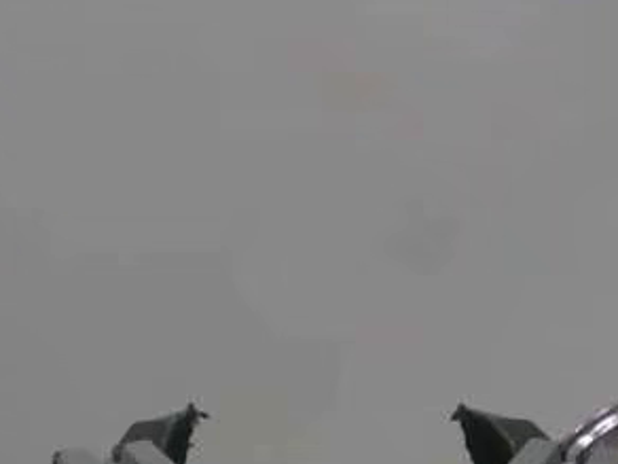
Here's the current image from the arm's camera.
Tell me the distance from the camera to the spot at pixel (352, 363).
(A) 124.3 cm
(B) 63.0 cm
B

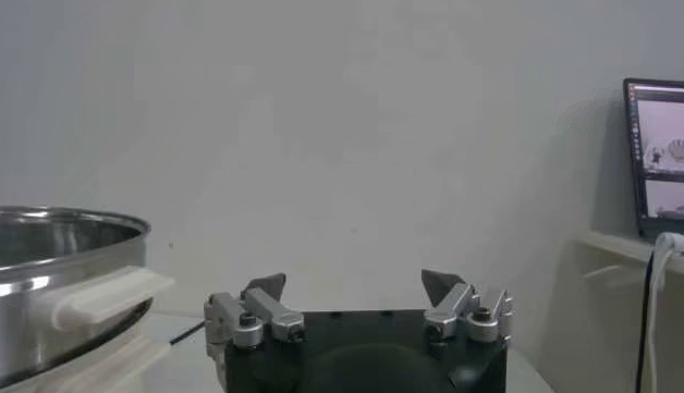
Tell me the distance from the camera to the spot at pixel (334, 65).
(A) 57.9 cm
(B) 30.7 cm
A

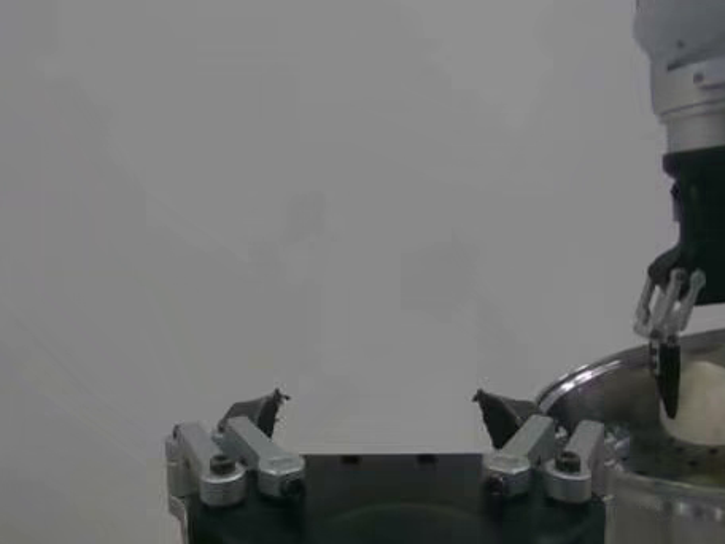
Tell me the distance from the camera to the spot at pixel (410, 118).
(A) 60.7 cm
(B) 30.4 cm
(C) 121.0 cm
A

